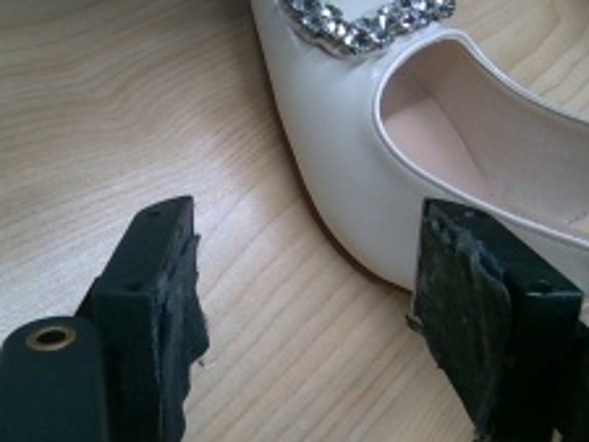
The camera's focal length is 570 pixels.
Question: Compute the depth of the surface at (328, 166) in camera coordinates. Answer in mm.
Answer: Looking through the camera, the surface at (328, 166) is about 175 millimetres away.

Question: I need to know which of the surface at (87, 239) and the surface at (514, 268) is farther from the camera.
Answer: Of the surface at (87, 239) and the surface at (514, 268), the camera is farther from the surface at (87, 239).

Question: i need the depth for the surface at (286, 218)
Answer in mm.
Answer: The depth at the surface at (286, 218) is 184 millimetres.

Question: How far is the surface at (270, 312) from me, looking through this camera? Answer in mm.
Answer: The distance from the camera to the surface at (270, 312) is 167 millimetres.

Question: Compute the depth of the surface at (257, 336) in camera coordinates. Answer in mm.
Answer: The surface at (257, 336) lies at roughly 161 millimetres from the camera.

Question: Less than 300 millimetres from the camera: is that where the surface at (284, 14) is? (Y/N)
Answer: Y

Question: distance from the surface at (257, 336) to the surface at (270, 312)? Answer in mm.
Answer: Going straight from the surface at (257, 336) to the surface at (270, 312) covers 9 millimetres.

